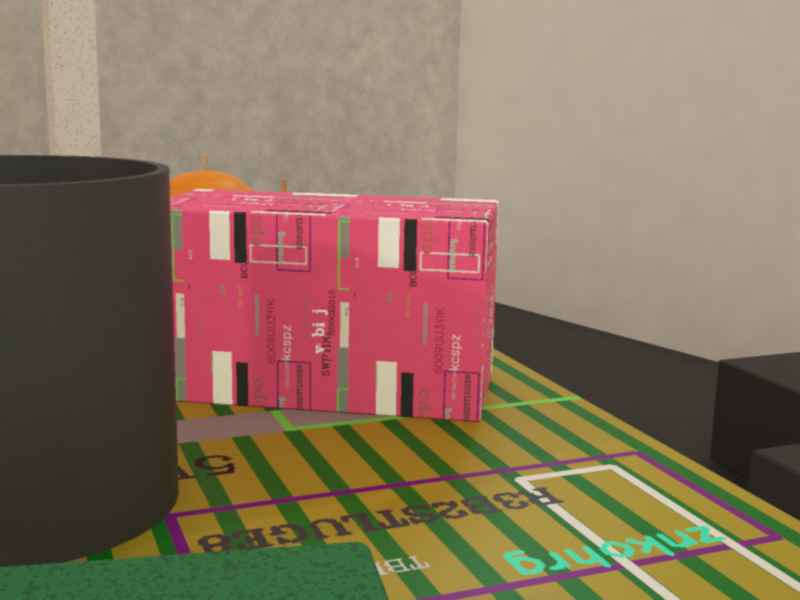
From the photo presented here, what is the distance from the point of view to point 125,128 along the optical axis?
3479 millimetres

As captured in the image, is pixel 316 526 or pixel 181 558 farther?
pixel 316 526

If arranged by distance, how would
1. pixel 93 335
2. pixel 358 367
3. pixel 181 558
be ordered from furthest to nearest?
pixel 358 367 → pixel 93 335 → pixel 181 558

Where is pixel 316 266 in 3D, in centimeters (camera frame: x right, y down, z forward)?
(-3.0, -1.2, 37.2)

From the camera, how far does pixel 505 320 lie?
4.009 meters

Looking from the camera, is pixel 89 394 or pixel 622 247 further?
pixel 622 247

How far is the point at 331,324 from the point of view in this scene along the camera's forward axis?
37.6cm

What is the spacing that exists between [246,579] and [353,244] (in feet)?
0.593

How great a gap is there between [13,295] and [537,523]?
6.05 inches

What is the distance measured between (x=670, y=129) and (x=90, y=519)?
3.472 meters

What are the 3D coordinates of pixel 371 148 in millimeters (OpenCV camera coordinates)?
(-114, -606, 4126)

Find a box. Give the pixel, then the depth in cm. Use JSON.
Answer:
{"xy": [334, 302], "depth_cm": 37.4}

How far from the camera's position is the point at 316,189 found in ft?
13.122

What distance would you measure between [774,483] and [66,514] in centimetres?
169.9

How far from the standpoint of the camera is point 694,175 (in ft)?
11.395

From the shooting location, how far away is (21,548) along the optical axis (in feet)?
0.849

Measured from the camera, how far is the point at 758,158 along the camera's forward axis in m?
3.276

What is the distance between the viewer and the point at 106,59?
11.139 feet
